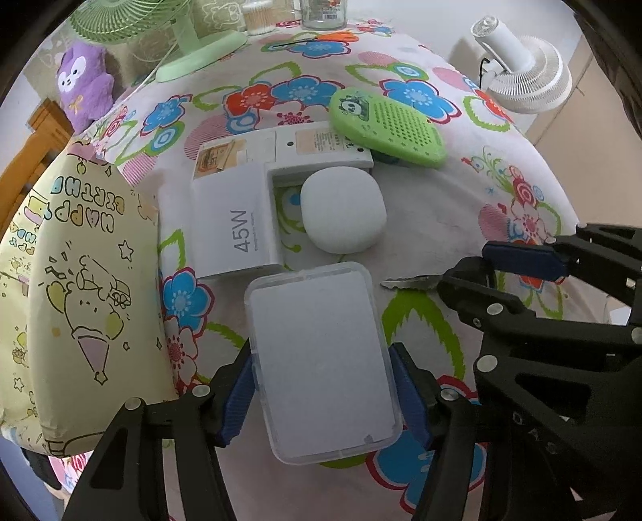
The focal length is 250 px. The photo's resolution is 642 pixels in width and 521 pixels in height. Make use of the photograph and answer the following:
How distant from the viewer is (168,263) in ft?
0.474

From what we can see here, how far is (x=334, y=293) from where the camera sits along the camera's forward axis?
10.5cm

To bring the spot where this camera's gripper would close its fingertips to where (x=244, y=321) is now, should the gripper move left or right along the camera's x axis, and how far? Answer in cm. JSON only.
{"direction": "left", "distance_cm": 4.4}

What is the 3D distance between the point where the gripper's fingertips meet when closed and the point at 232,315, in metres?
0.054

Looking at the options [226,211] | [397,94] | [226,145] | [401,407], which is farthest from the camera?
[397,94]

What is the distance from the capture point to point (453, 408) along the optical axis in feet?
0.201

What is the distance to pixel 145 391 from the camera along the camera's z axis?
89 mm

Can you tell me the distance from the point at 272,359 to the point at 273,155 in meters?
0.120

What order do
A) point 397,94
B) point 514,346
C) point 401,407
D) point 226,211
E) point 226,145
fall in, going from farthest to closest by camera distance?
point 397,94 > point 226,145 > point 226,211 > point 401,407 > point 514,346

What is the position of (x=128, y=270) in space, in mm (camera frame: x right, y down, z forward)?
(-109, -5, 106)

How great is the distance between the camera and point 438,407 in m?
0.066

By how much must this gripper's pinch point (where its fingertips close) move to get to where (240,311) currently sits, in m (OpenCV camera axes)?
(-0.047, -0.017, 0.004)

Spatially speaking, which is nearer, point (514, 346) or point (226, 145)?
point (514, 346)

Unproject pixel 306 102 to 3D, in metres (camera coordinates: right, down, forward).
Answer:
(-0.016, -0.162, 0.182)

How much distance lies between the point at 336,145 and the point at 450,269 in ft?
0.346

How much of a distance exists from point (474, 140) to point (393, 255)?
151mm

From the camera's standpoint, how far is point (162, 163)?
0.568ft

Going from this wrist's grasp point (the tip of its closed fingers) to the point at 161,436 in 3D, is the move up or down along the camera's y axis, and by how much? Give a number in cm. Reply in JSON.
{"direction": "down", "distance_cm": 2.0}

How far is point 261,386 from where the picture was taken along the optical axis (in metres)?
0.092

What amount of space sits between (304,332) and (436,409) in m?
0.059

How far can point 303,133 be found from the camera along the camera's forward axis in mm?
145

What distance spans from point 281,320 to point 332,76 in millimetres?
252

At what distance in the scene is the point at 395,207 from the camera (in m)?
0.148

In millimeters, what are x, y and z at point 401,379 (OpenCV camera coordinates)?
(30, 38, 86)

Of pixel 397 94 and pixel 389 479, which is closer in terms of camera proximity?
pixel 389 479

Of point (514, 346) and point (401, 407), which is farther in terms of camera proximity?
point (401, 407)

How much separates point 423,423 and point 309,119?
216 millimetres
